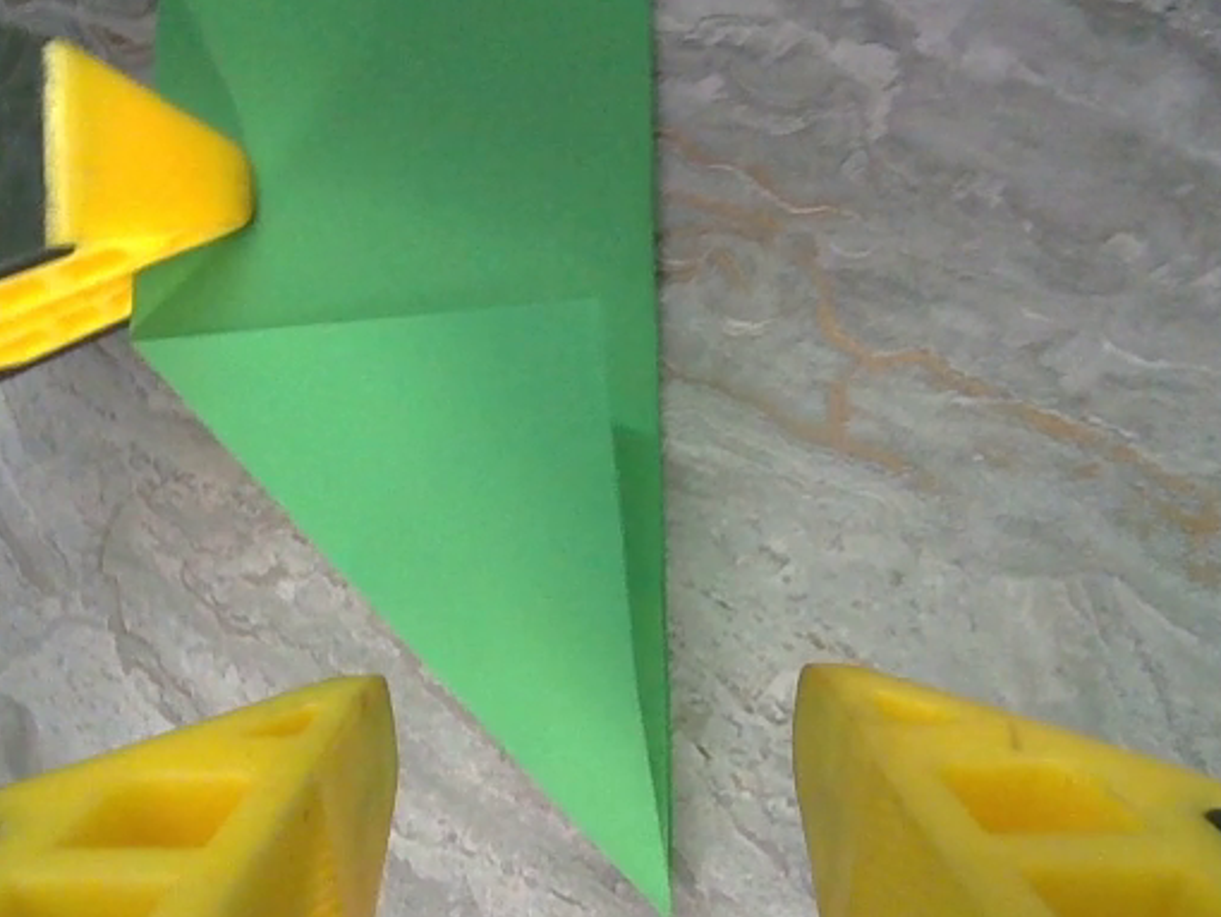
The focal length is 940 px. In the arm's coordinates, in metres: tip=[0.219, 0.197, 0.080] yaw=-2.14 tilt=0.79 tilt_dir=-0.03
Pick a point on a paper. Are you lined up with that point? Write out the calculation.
Paper: at (463, 221)
Going straight down, the gripper lands at: (782, 658)
Offset right in the image ≈ -0.053 m
Offset up in the image ≈ 0.079 m
Image right, in the arm's axes = (cos(yaw), sin(yaw)) = (cos(-2.14), sin(-2.14)) = (-0.539, -0.842)
Image up, in the arm's axes = (-sin(yaw), cos(yaw)) = (0.842, -0.539)
Move = offset right × image right + offset up × image up = -0.053 × (-0.539, -0.842) + 0.079 × (0.842, -0.539) = (0.095, 0.002) m
New position = tip + move = (0.219, 0.197) + (0.095, 0.002) = (0.314, 0.199) m
Length of the move = √(0.095² + 0.002²) = 0.095 m
Lined up (within 0.02 m)? 0.095 ≥ 0.02, so no
